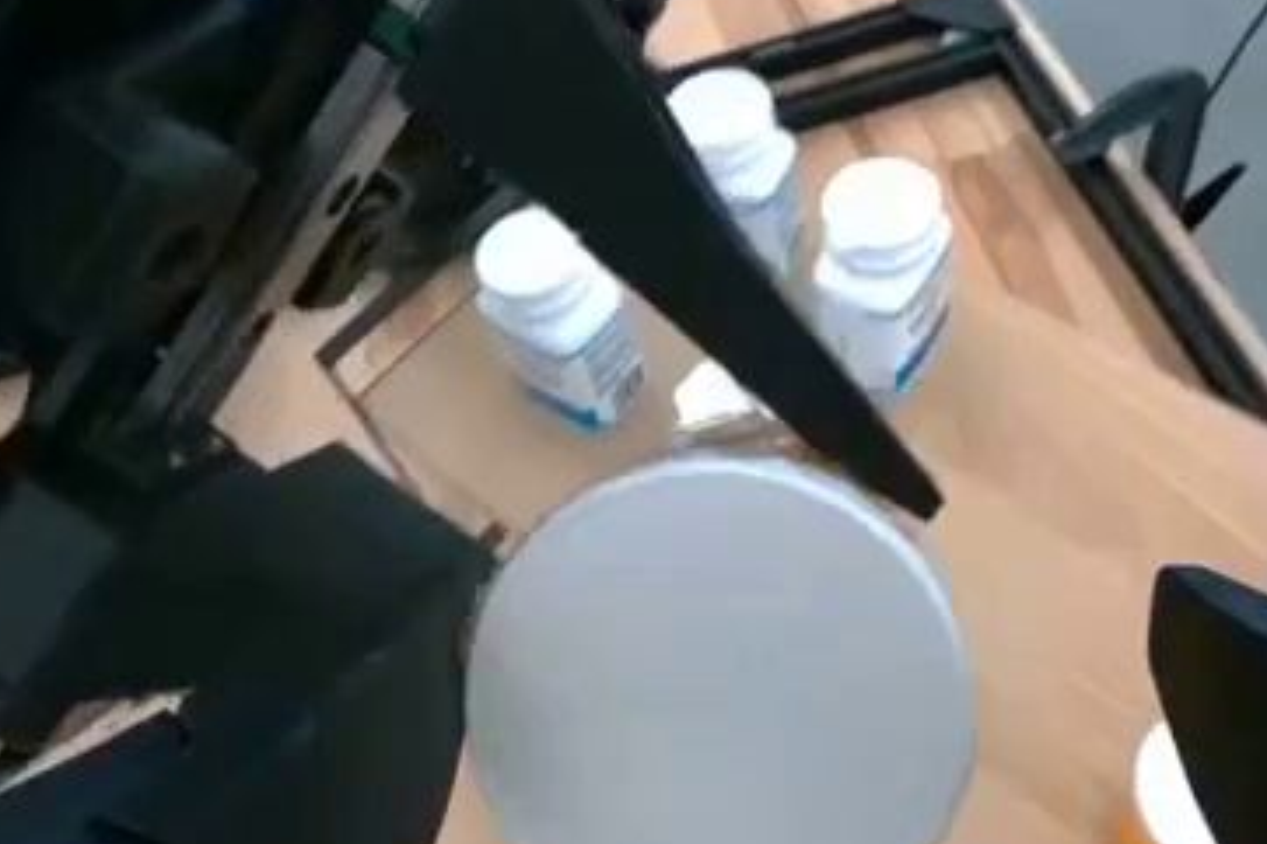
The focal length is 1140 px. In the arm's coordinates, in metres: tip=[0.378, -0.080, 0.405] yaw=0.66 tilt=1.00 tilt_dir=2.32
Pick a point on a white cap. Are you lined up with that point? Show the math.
White cap: pixel (708, 695)
Spot straight below the gripper: (828, 604)
Error right in the picture ≈ -0.011 m
Error up in the picture ≈ -0.011 m
Picture right, in the arm's axes = (cos(yaw), sin(yaw)) = (cos(0.66), sin(0.66)) = (0.790, 0.613)
Picture up, in the arm's axes = (-sin(yaw), cos(yaw)) = (-0.613, 0.790)
Move = error right × picture right + error up × picture up = -0.011 × (0.790, 0.613) + (-0.011) × (-0.613, 0.790) = (-0.002, -0.015) m
Target = tip + move = (0.378, -0.080) + (-0.002, -0.015) = (0.376, -0.095) m
Distance to move = √((-0.002)² + (-0.015)²) = 0.015 m
Lined up (within 0.02 m)? 0.015 < 0.02, so yes
